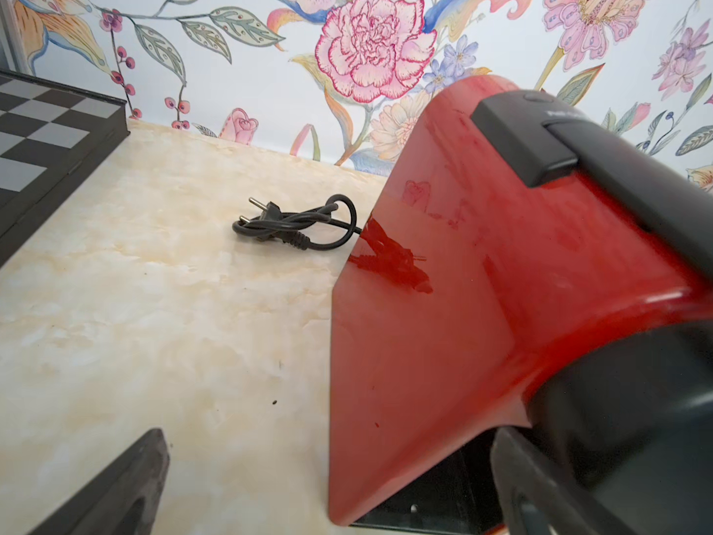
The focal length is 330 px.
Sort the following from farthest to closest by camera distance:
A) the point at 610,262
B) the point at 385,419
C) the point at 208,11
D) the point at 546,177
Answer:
the point at 208,11
the point at 385,419
the point at 546,177
the point at 610,262

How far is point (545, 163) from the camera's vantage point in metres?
0.12

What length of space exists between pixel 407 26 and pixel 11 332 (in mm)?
502

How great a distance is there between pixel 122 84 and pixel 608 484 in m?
0.57

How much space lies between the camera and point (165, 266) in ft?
0.90

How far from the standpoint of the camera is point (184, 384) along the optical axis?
0.699ft

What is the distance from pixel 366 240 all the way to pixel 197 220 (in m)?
0.18

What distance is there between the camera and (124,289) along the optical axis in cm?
24.5

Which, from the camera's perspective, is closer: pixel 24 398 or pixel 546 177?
pixel 546 177

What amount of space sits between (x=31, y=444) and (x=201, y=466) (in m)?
0.09

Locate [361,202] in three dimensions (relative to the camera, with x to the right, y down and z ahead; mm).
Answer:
(5, -84, 454)

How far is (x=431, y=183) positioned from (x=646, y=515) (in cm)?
13.8

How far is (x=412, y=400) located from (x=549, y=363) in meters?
0.06

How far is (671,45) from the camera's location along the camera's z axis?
1.689ft

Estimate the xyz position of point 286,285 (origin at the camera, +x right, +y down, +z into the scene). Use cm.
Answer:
(-6.6, 1.6, 30.4)

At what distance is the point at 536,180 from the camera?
119 millimetres

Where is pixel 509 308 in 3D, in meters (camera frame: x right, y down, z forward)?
(0.048, 0.012, 0.109)

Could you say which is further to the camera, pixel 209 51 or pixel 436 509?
pixel 209 51

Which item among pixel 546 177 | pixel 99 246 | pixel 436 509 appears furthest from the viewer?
pixel 99 246

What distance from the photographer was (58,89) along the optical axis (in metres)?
0.34

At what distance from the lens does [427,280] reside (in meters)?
0.16

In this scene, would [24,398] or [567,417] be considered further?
[24,398]

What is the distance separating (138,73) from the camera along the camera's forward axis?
410 mm
